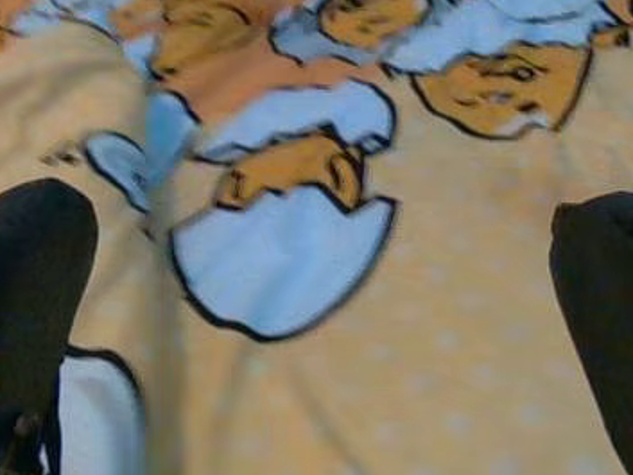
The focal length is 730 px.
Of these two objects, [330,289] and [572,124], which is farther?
[572,124]

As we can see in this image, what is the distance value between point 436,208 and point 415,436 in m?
0.145

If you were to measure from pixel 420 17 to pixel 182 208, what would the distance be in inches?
11.93

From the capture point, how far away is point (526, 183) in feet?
1.393

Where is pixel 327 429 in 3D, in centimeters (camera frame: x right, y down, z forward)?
(0.4, 8.4, 33.2)

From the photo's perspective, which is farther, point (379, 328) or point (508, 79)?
point (508, 79)

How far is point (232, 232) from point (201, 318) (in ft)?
0.217

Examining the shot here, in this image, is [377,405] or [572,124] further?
[572,124]

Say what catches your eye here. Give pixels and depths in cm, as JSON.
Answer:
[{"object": "blanket", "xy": [402, 95], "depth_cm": 51.7}]

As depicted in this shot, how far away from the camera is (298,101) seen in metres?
0.542

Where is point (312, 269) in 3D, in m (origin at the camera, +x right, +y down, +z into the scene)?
(-0.002, 0.017, 0.403)

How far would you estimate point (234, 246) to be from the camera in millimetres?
427

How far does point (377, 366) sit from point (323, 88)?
0.266 m

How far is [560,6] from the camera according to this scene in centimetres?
59.6

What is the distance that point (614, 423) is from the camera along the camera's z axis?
0.089 m

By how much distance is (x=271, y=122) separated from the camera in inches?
20.67

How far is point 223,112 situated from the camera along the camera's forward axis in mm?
555

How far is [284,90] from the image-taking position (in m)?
0.563
